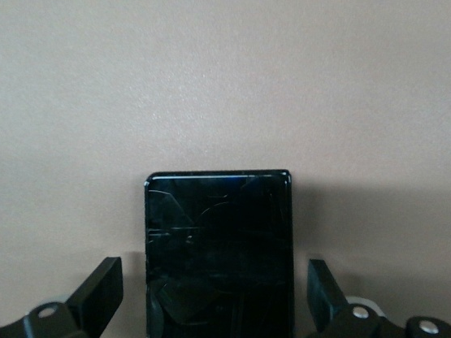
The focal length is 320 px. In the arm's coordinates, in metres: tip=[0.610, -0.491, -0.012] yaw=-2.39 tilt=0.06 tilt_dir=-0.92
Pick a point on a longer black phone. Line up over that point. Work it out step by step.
Longer black phone: pixel (219, 236)
Spot straight below the gripper: (216, 265)
Error right in the image ≈ 0.004 m
Error up in the image ≈ 0.023 m
Image right, in the arm's axes = (cos(yaw), sin(yaw)) = (cos(-2.39), sin(-2.39)) = (-0.731, -0.683)
Image up, in the arm's axes = (-sin(yaw), cos(yaw)) = (0.683, -0.731)
Move = error right * image right + error up * image up = 0.004 * (-0.731, -0.683) + 0.023 * (0.683, -0.731) = (0.013, -0.020) m
Target = tip + move = (0.610, -0.491) + (0.013, -0.020) = (0.623, -0.511) m
Length of the move = sqrt(0.013^2 + (-0.020)^2) = 0.024 m
Lined up before the move (within 0.02 m)? 0.024 >= 0.02, so no
